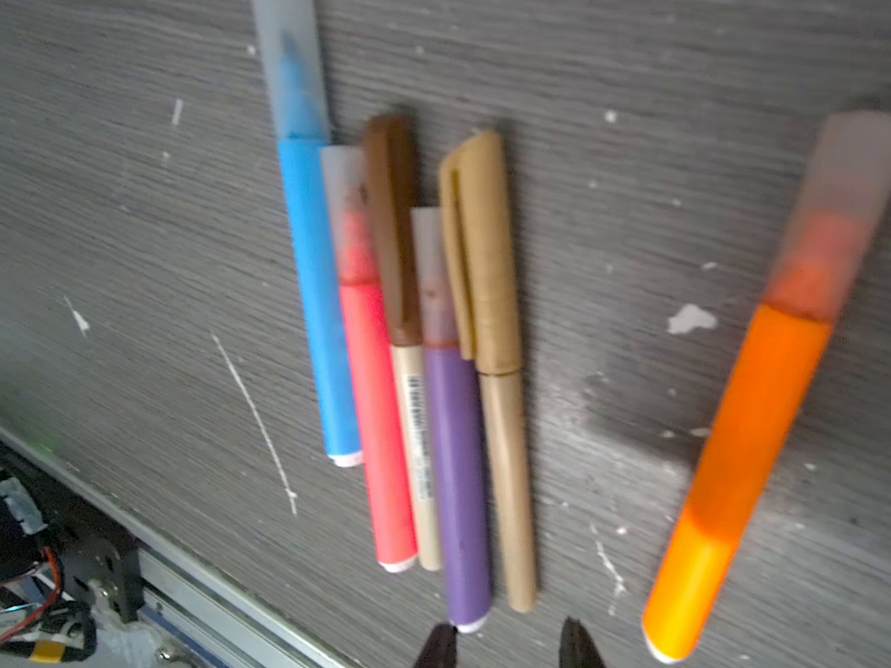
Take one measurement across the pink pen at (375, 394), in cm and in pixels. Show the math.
Actual span ≈ 13.1 cm
Opposite edges: (340, 146), (400, 571)
Span in the image = √((400 − 340)² + (571 − 146)²) = 429 px
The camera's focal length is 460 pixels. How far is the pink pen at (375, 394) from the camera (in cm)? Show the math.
Distance = focal length × actual span ÷ span in the image = 460 × 13.1 ÷ 429 = 14.0 cm
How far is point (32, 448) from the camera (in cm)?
29.1
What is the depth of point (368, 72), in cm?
13.1
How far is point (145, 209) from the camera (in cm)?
18.5
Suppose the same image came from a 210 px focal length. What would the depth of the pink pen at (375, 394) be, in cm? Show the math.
Distance = focal length × actual span ÷ span in the image = 210 × 13.1 ÷ 429 = 6.4 cm
